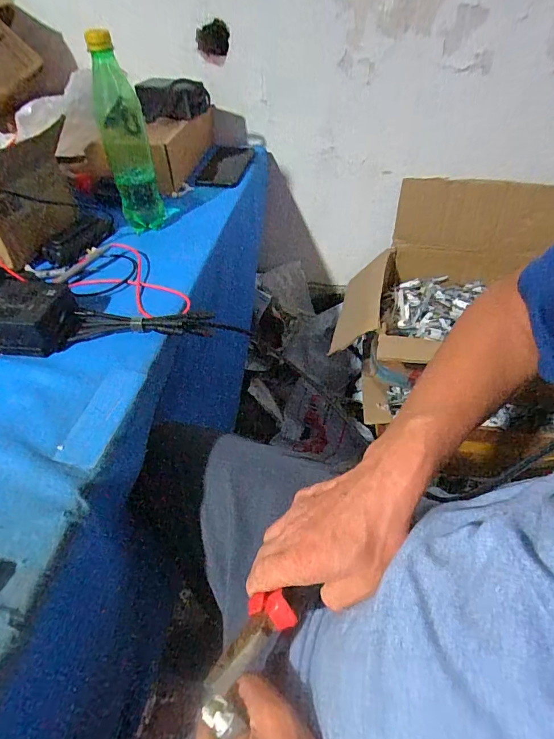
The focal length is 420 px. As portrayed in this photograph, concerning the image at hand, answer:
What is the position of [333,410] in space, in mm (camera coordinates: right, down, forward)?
(147, 106, 1080)

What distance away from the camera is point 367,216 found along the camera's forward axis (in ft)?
3.209

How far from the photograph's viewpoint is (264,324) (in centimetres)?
100.2

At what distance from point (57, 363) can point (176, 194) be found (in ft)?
1.341

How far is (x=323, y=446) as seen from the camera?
1.096m

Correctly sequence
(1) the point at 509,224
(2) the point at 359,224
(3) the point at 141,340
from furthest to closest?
(2) the point at 359,224, (1) the point at 509,224, (3) the point at 141,340

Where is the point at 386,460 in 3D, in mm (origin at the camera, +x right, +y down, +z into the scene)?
(81, 68, 309)

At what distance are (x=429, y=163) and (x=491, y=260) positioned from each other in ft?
0.904

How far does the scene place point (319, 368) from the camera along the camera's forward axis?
3.551 ft

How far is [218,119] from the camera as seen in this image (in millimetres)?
822

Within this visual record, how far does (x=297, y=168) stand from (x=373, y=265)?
272 millimetres

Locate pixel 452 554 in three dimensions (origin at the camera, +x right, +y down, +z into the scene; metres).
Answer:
(0.113, 0.119, 0.267)

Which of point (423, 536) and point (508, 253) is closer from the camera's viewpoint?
point (423, 536)

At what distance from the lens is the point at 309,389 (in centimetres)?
107.6

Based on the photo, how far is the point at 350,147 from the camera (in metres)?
0.872

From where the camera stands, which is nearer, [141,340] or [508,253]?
[141,340]

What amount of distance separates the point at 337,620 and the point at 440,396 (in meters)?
0.177

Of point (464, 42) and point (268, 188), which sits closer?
point (464, 42)

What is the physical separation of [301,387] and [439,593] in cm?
83.2

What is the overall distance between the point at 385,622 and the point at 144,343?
1.171 ft

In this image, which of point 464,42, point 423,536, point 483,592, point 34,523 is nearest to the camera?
point 483,592

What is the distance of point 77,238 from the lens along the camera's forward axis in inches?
24.69

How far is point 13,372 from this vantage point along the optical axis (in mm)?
443
